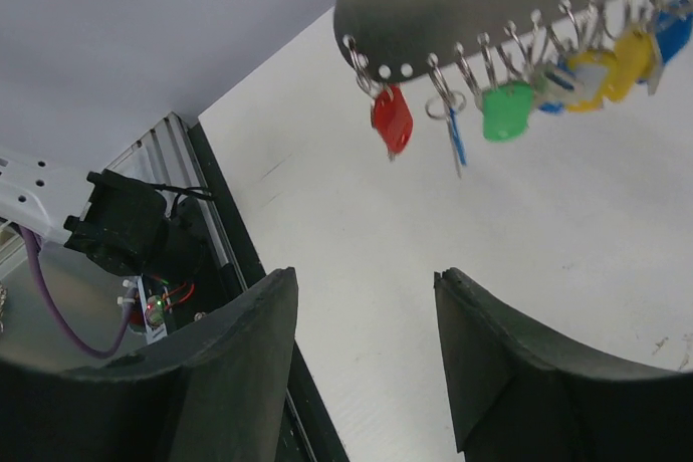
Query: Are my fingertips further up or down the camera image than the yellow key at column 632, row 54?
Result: Down.
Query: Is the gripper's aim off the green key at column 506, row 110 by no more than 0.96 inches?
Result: No.
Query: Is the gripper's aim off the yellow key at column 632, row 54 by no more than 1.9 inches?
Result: No.
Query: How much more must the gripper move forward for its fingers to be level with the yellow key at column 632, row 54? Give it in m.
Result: 0.062 meters.
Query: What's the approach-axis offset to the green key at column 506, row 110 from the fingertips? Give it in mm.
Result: 56 millimeters.
